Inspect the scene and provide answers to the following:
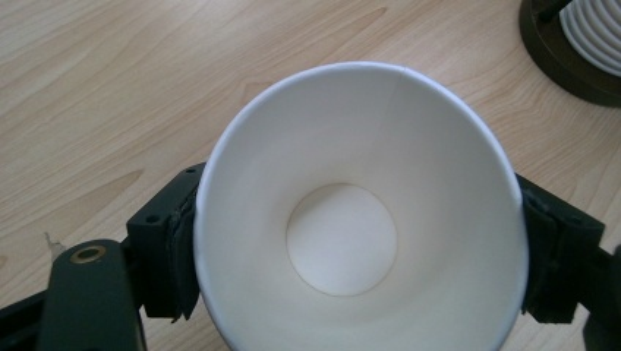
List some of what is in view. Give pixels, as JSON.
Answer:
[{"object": "cup", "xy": [359, 220]}]

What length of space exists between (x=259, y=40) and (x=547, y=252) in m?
0.177

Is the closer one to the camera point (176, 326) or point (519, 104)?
point (176, 326)

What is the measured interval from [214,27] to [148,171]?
0.315 ft

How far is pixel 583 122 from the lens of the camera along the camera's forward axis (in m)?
0.188

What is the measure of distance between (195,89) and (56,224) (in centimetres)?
9.7

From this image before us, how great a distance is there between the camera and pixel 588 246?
63 millimetres

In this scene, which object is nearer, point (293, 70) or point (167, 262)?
point (167, 262)

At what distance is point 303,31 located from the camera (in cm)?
19.5

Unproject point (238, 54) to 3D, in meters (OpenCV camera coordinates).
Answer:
(-0.043, -0.071, 0.187)

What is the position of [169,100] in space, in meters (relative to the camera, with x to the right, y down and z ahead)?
(-0.079, -0.042, 0.176)

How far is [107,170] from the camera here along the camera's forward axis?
0.163 m

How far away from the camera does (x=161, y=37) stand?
0.188m

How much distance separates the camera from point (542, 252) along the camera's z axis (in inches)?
2.69

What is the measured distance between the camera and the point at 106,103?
174mm

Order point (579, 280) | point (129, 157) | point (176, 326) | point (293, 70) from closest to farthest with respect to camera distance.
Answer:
point (579, 280) → point (176, 326) → point (129, 157) → point (293, 70)

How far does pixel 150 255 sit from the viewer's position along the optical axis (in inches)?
2.63

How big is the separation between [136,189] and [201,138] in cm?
4.1
